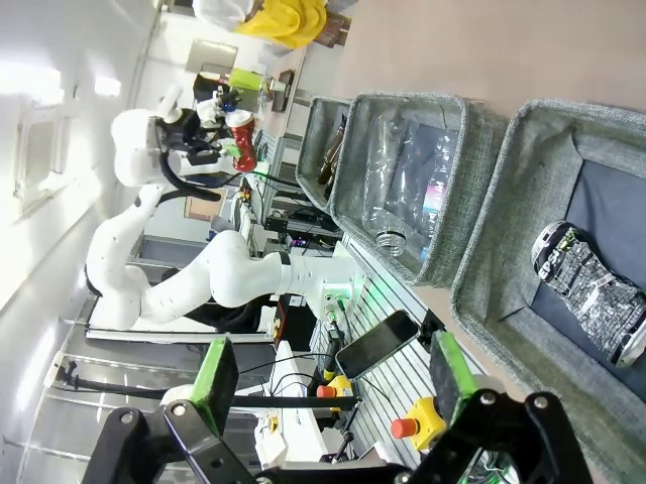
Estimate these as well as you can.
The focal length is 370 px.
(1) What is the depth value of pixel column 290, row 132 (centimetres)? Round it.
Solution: 220 centimeters
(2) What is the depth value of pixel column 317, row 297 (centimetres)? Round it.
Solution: 101 centimeters
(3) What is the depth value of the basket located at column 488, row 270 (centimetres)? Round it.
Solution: 34 centimeters
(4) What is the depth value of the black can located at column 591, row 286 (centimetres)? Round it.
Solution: 23 centimeters
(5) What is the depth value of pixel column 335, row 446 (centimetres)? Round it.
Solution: 88 centimeters
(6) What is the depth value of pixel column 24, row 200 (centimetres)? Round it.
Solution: 211 centimeters
